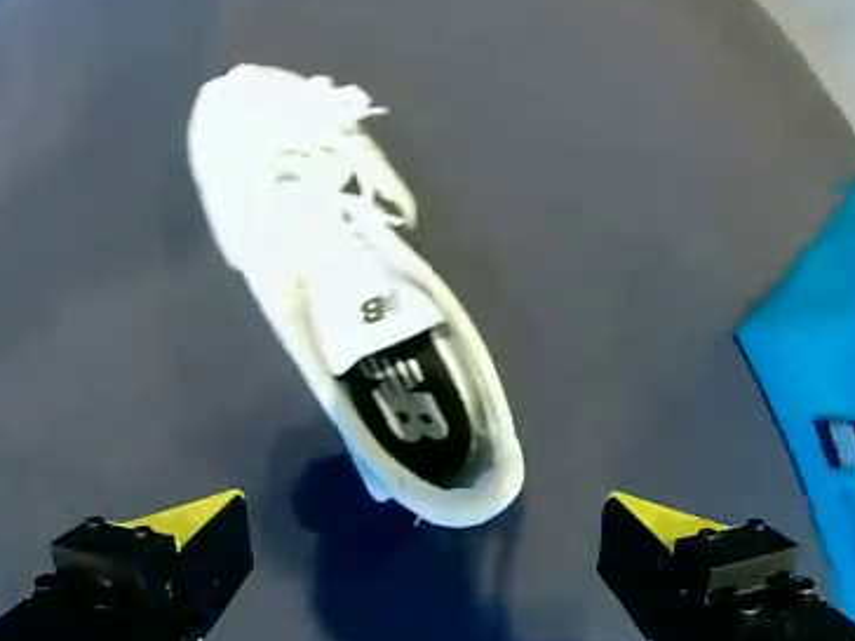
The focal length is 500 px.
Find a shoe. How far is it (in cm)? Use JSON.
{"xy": [308, 207], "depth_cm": 21.8}
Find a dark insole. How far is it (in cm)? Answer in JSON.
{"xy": [402, 388], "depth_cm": 26.1}
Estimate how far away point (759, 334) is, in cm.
29.6
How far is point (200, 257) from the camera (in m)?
0.29
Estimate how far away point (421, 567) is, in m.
0.28
